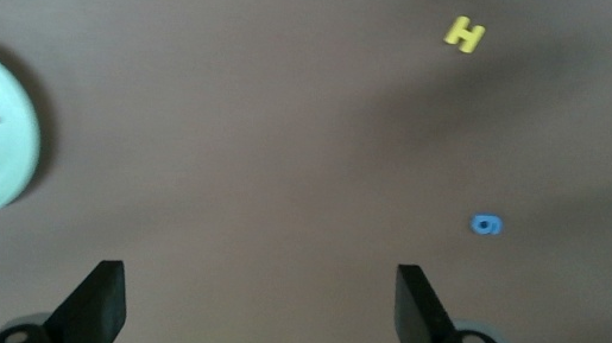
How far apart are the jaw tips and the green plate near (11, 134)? roughly 443 millimetres
